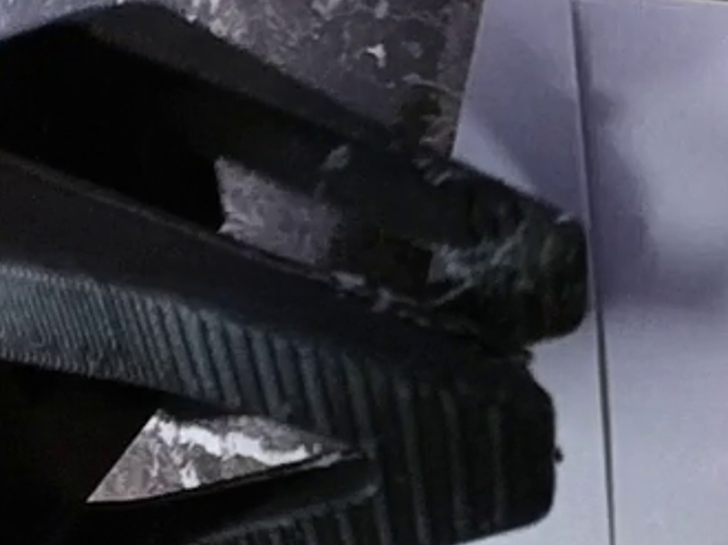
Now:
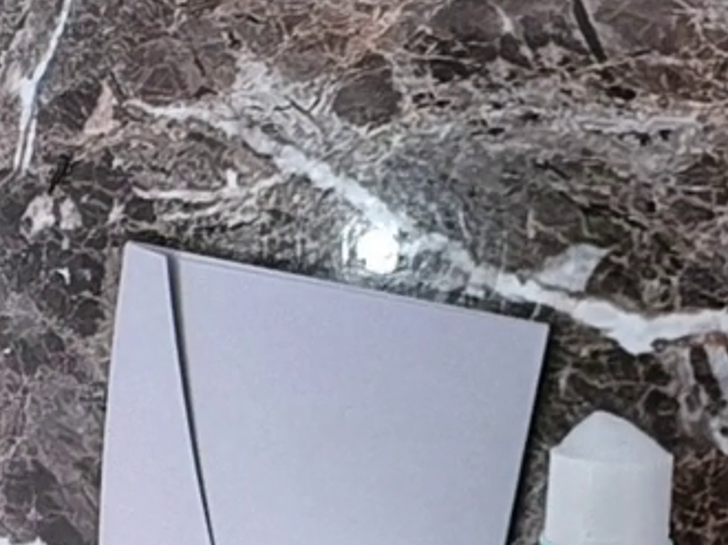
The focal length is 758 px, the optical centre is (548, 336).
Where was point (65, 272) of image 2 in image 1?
[378, 51]
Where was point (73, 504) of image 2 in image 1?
hidden
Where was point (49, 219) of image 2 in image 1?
out of view
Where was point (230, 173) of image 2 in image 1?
out of view
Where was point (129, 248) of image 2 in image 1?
out of view
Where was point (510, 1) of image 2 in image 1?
out of view
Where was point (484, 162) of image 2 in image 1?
out of view
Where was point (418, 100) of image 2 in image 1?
out of view
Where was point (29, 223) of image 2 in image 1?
out of view
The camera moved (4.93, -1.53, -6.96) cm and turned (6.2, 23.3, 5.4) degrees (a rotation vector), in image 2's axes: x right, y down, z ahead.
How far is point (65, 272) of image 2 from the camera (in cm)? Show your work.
Same point in image 1: (378, 51)
Lens distortion: too large to triangulate
Depth ≈ 17.7 cm
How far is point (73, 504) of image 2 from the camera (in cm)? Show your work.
Same point in image 1: hidden, so can't triangulate
Depth ≈ 17.7 cm
